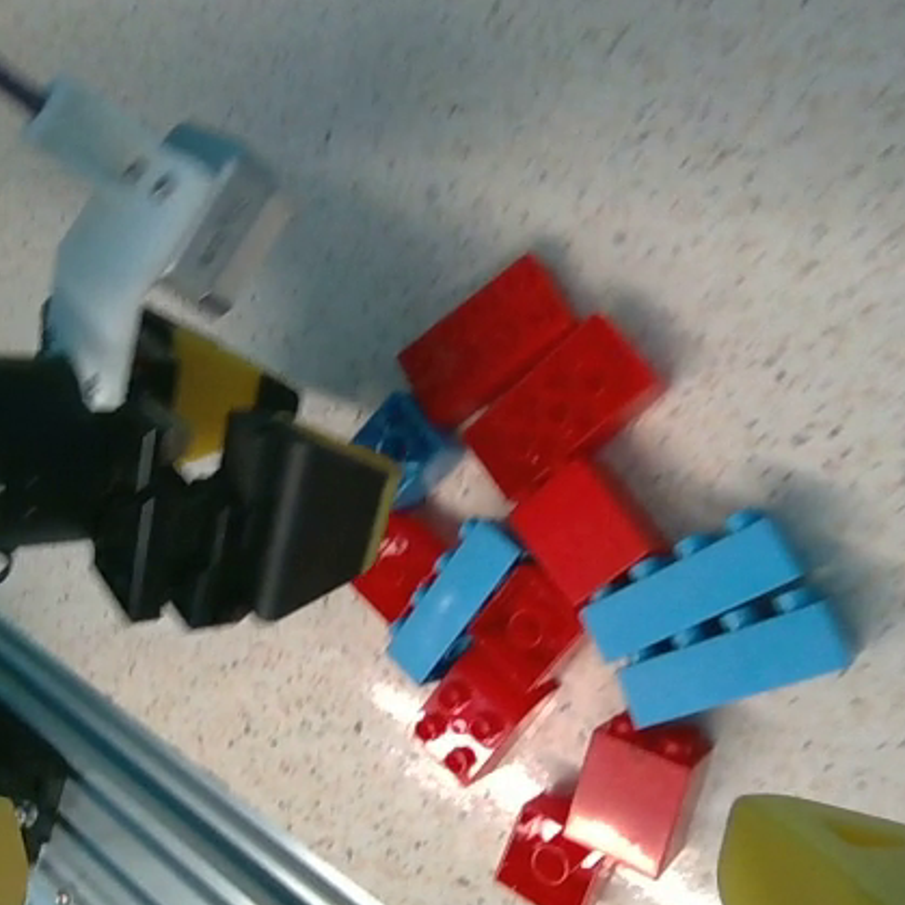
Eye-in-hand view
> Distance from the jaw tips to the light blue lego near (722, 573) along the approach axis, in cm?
Approximately 15 cm.
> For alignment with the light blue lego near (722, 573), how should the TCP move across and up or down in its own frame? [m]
Move the gripper 0.11 m right and 0.05 m down.
